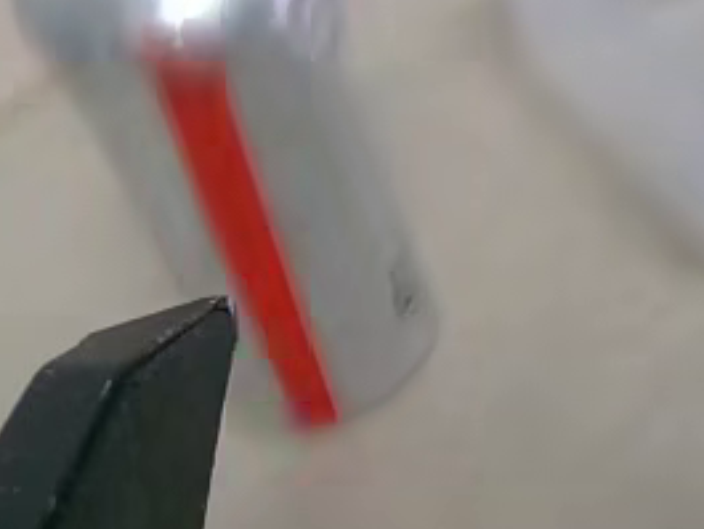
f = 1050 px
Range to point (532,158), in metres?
0.254 m.
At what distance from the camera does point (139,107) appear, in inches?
6.5 in.
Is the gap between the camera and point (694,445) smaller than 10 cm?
No.
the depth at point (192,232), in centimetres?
18.5 cm.
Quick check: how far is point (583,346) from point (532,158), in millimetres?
55 mm.
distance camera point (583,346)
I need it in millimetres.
220 mm.
